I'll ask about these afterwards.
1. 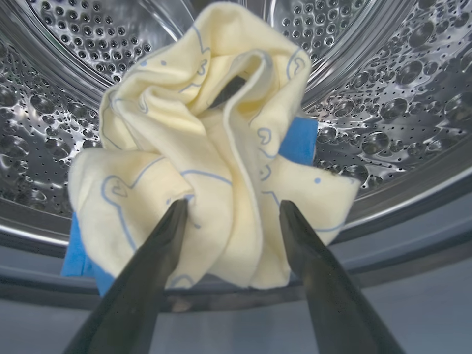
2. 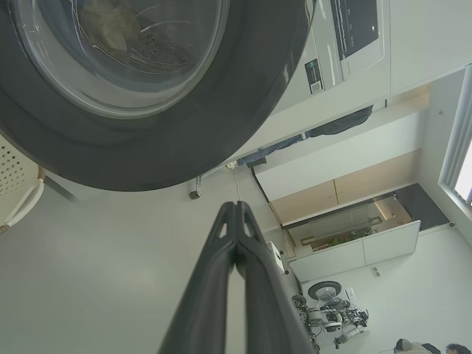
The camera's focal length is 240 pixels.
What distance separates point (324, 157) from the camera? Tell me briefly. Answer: 414.2 cm or so.
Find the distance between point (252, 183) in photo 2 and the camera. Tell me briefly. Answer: About 393.6 cm.
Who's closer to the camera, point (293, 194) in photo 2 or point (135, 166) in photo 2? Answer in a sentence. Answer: Point (135, 166) in photo 2 is nearer the lens.
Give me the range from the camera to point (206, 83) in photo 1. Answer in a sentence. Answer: Its depth is about 12.5 cm.
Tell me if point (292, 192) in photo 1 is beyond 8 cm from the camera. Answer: yes
